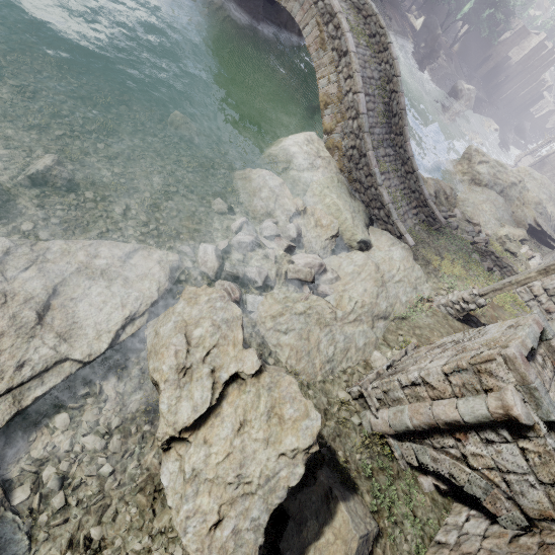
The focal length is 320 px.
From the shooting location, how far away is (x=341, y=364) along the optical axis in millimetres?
8185

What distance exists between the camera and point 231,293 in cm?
773

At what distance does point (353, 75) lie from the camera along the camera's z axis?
38.4ft

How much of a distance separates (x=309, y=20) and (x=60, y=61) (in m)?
8.98

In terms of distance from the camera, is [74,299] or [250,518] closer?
[250,518]

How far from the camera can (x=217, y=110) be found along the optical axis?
12777 mm

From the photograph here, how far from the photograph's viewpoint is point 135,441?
5.45 metres

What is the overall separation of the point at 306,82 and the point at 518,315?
54.2ft

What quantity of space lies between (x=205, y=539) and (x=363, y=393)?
13.6 feet

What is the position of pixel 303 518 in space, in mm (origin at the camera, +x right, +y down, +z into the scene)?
(419, 3838, 5416)

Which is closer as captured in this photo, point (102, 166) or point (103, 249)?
point (103, 249)

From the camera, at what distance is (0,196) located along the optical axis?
667 centimetres

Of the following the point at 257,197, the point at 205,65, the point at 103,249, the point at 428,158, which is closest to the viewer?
the point at 103,249

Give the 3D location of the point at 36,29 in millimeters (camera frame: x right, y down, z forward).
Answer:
(-7529, -7775, 9852)

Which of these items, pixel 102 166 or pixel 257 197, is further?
pixel 257 197

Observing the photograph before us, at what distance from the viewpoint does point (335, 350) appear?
824cm

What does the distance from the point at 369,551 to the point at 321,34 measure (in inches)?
601

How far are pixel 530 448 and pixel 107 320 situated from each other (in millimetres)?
7276

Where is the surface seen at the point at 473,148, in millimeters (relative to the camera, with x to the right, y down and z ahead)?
(14925, -9880, 23919)

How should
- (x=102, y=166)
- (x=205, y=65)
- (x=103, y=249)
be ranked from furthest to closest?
(x=205, y=65) > (x=102, y=166) > (x=103, y=249)

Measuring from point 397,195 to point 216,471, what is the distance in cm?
1356

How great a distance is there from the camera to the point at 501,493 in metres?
5.56

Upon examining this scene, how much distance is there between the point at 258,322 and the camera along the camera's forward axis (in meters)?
7.97
